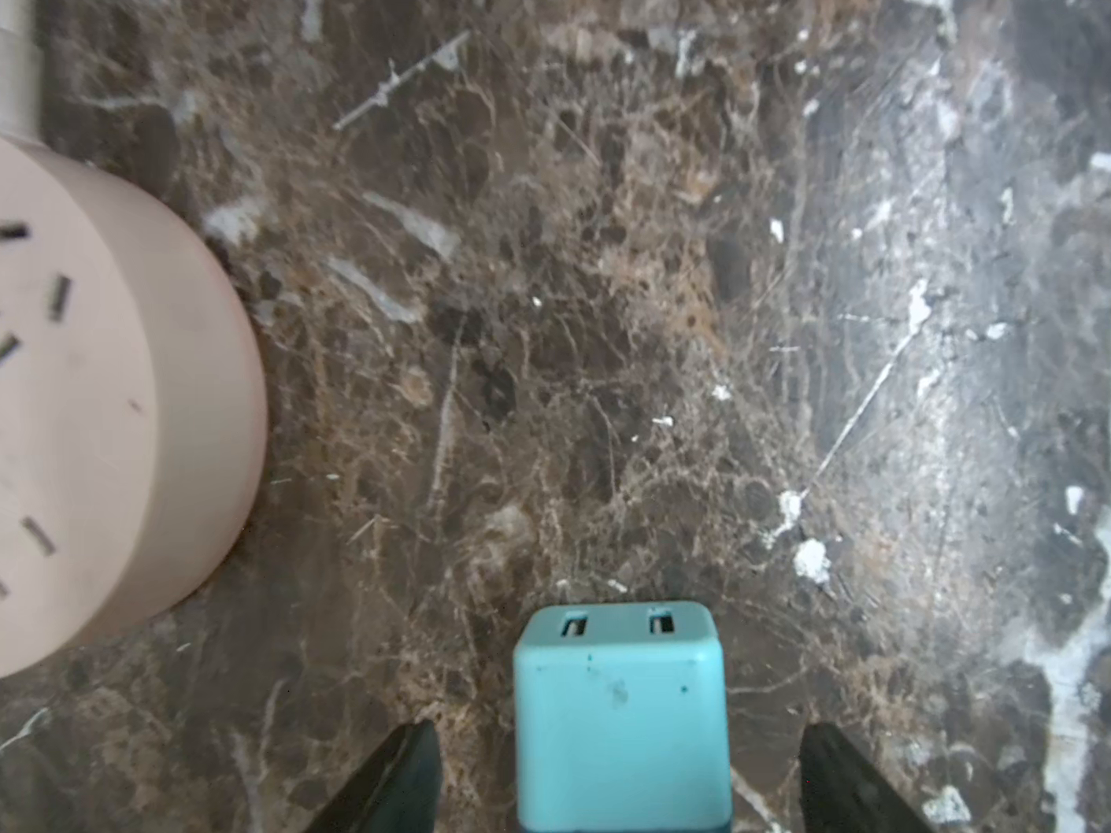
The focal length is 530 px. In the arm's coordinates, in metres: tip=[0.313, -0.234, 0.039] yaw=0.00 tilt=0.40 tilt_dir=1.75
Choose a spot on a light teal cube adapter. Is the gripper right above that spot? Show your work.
Light teal cube adapter: pixel (625, 781)
Where the gripper would land: (617, 738)
Offset right in the image ≈ 0.001 m
Offset up in the image ≈ -0.007 m
Image right, in the arm's axes = (cos(yaw), sin(yaw)) = (cos(0.00), sin(0.00)) = (1.000, 0.000)
Image up, in the arm's axes = (-sin(yaw), cos(yaw)) = (0.000, 1.000)
Move = offset right × image right + offset up × image up = 0.001 × (1.000, 0.000) + (-0.007) × (0.000, 1.000) = (0.001, -0.007) m
Target = tip + move = (0.313, -0.234) + (0.001, -0.007) = (0.314, -0.241) m
Distance to move = √(0.001² + (-0.007)²) = 0.007 m
Lined up (within 0.02 m)? 0.007 < 0.02, so yes
